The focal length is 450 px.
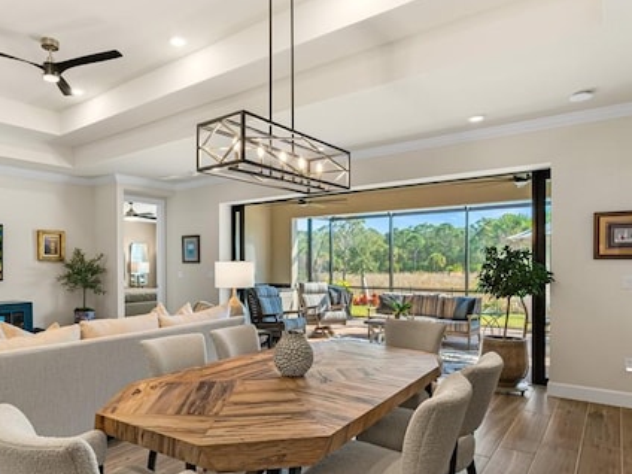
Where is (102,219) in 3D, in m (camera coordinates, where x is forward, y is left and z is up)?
(6.91, 3.43, 0.27)

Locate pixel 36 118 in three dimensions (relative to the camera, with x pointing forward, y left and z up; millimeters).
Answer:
(5177, 3366, 1425)

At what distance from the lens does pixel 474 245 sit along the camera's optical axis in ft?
27.1

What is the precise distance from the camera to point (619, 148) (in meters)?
4.40

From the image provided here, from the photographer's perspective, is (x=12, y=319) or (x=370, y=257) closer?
(x=12, y=319)

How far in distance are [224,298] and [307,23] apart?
472cm

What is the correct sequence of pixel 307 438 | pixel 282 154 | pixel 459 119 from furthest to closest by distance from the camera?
pixel 459 119 > pixel 282 154 > pixel 307 438

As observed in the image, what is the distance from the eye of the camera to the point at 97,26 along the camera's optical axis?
140 inches

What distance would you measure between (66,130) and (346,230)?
5961 mm

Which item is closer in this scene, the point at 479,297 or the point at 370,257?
the point at 479,297

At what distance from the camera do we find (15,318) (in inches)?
220

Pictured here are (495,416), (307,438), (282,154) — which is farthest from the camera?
(495,416)

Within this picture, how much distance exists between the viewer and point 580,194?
454 centimetres

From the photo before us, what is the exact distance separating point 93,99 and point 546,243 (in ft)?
16.9

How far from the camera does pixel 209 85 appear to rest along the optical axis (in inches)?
159

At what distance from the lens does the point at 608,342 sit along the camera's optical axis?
4.34 metres

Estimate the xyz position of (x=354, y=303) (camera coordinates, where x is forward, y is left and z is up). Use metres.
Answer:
(9.55, -0.76, -1.41)

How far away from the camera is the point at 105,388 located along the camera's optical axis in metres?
2.87

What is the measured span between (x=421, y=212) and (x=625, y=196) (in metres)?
4.58

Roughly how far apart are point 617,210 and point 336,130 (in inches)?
103

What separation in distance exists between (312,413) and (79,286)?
6158 mm

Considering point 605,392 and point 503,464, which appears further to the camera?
point 605,392

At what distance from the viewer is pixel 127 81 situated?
4.56 meters
